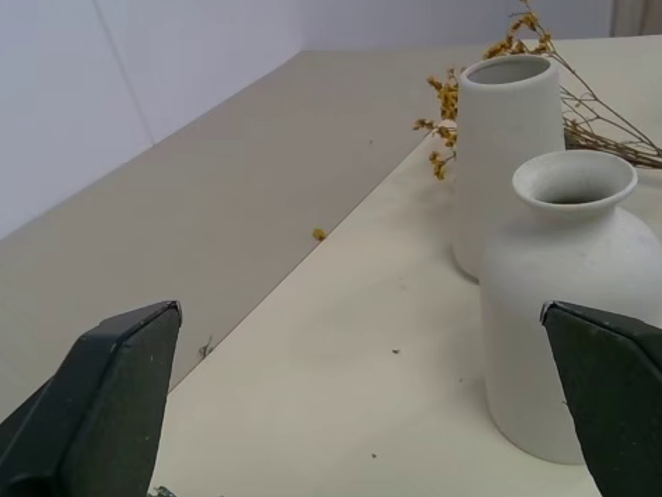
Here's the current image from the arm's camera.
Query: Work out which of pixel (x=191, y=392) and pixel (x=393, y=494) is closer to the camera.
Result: pixel (x=393, y=494)
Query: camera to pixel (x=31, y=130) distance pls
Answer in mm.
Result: 616 millimeters
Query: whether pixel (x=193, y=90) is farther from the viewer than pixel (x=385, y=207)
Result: yep
